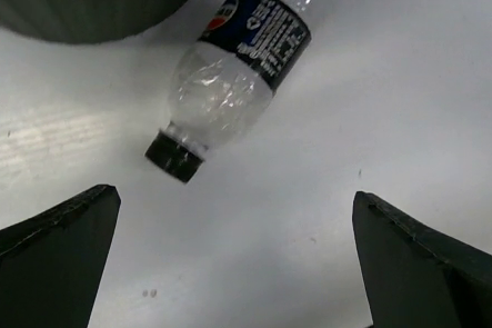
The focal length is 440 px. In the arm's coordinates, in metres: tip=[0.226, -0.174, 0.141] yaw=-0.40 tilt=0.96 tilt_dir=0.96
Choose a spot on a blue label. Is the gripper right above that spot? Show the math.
Blue label: pixel (255, 27)
Where the gripper would land: (180, 185)
Error right in the picture ≈ 0.029 m
Error up in the picture ≈ 0.084 m
Picture right, in the arm's axes = (cos(yaw), sin(yaw)) = (cos(-0.40), sin(-0.40)) = (0.921, -0.389)
Picture up, in the arm's axes = (-sin(yaw), cos(yaw)) = (0.389, 0.921)
Move = error right × picture right + error up × picture up = 0.029 × (0.921, -0.389) + 0.084 × (0.389, 0.921) = (0.059, 0.066) m
Goal = tip + move = (0.226, -0.174) + (0.059, 0.066) = (0.285, -0.108) m
Distance to move = √(0.059² + 0.066²) = 0.089 m
Lined up (within 0.02 m)? 0.089 ≥ 0.02, so no
